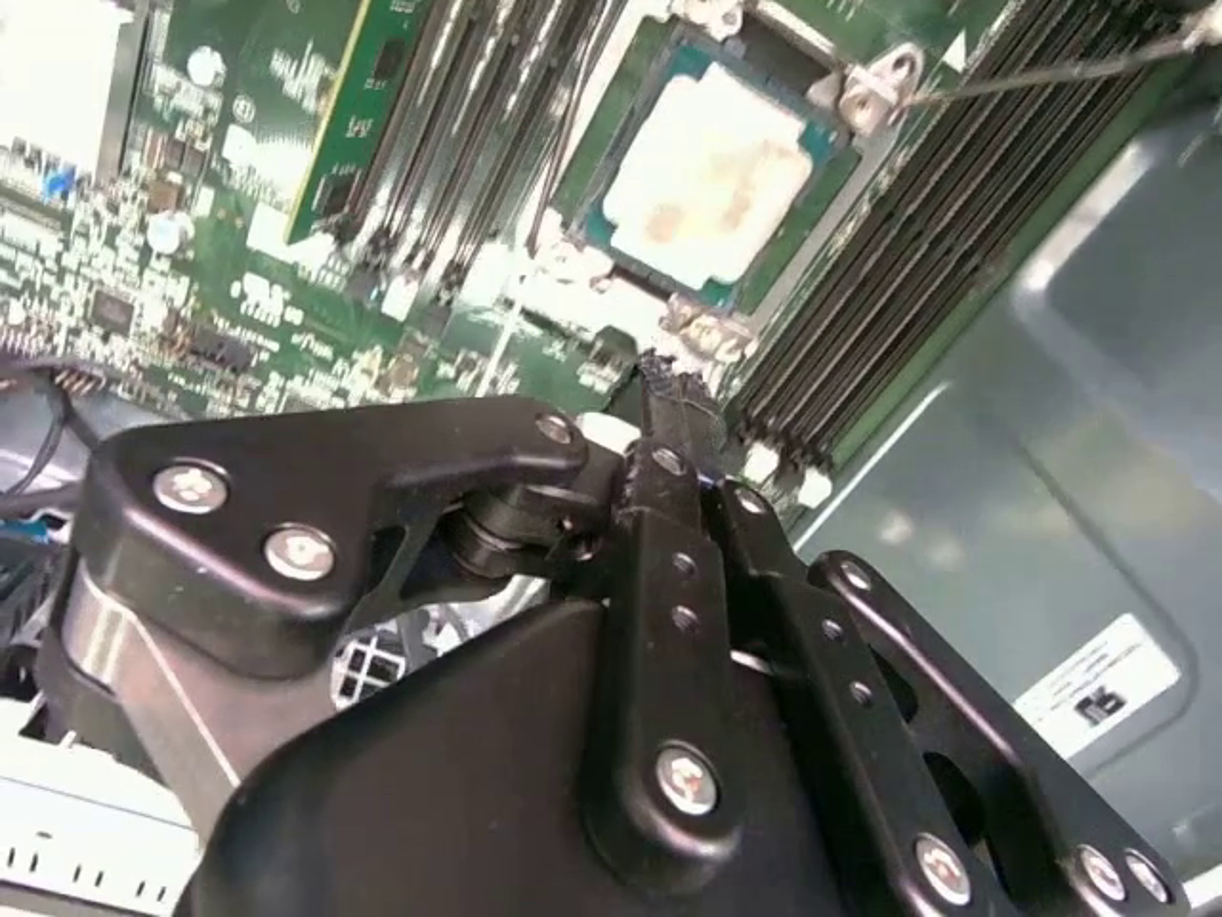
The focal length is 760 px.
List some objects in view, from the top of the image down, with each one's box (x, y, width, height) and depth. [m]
green circuit board: [0, 0, 1022, 416]; 0.211 m
black memory slot: [731, 0, 441, 460]; 0.196 m
green circuit board: [288, 0, 144, 241]; 0.160 m

